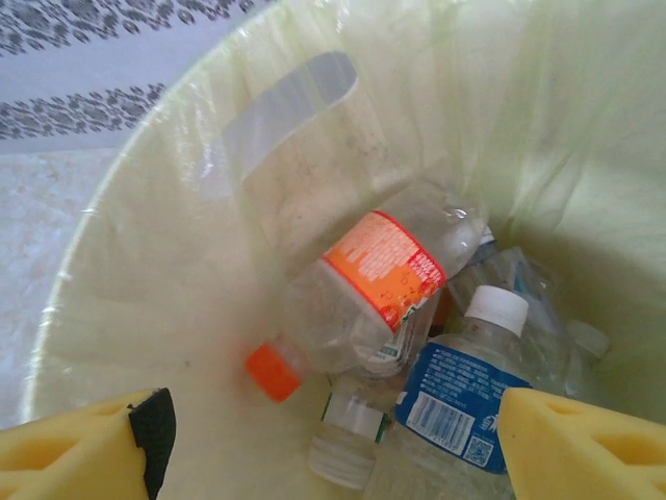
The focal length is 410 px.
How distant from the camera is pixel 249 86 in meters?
0.157

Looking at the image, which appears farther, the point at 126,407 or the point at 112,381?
the point at 112,381

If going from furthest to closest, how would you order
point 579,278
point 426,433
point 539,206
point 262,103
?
1. point 579,278
2. point 539,206
3. point 426,433
4. point 262,103

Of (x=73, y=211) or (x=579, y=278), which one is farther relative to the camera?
(x=73, y=211)

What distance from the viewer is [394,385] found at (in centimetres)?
23.4

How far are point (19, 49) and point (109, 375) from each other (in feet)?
1.455

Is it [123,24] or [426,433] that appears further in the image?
[123,24]

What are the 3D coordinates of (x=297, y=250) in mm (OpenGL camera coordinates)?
(-21, 2, -240)

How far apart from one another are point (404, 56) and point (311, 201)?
8.7 centimetres

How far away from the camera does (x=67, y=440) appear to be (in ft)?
0.229

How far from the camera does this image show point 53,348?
0.127 m

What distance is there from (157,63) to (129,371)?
0.366 metres

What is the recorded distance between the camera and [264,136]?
0.176 m

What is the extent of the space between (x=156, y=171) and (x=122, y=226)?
24 millimetres

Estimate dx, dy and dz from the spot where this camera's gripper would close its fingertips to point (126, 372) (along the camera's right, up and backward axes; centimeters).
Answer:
(-7.5, -0.7, -5.3)

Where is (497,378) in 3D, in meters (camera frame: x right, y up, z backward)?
(0.080, -0.061, -0.199)

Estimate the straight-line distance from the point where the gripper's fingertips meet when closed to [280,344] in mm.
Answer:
122

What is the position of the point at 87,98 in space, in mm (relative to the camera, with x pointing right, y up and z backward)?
(-290, 184, -479)

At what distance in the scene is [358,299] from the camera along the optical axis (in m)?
0.210

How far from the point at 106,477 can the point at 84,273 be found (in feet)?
0.289

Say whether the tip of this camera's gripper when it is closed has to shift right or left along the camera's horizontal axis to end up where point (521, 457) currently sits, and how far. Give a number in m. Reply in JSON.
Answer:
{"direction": "right", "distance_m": 0.038}

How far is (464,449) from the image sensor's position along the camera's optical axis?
194 mm

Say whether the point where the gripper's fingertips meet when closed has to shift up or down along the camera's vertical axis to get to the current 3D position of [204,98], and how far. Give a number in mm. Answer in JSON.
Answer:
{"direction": "up", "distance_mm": 93}

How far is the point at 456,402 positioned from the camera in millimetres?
199

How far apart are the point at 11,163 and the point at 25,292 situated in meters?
0.236

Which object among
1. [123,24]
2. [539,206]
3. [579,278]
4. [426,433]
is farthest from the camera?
[123,24]

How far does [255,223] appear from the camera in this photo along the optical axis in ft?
0.673
